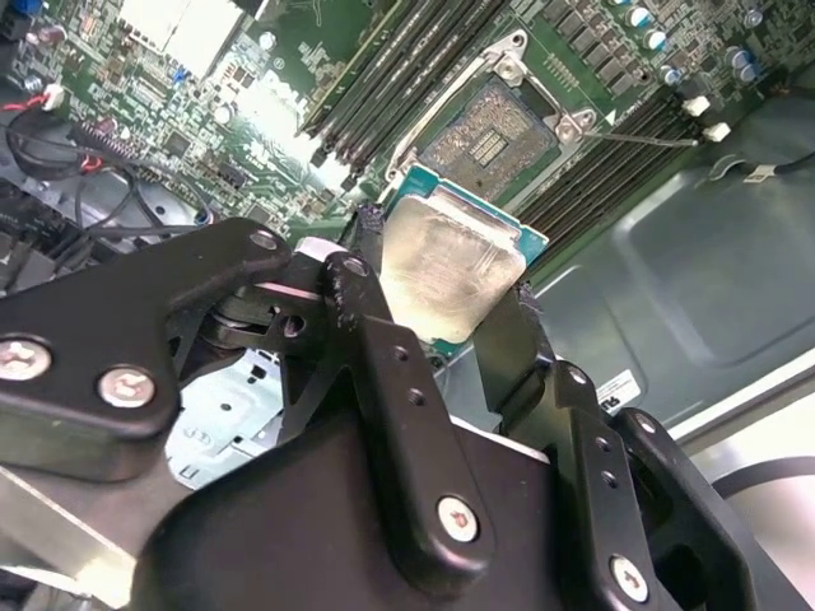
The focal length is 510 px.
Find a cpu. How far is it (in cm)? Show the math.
Pixel: (448, 262)
Edge pixels: (383, 229), (499, 298)
Size in pixels = sqrt((499 - 383)**2 + (298 - 229)**2) = 135 px
Physical size ~ 4.1 cm
Distance from the camera = focal length * physical size / size in pixels = 510 * 4.1 / 135 = 15.5 cm
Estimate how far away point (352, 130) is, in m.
0.272
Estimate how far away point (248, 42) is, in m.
0.251
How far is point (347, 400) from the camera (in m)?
0.091
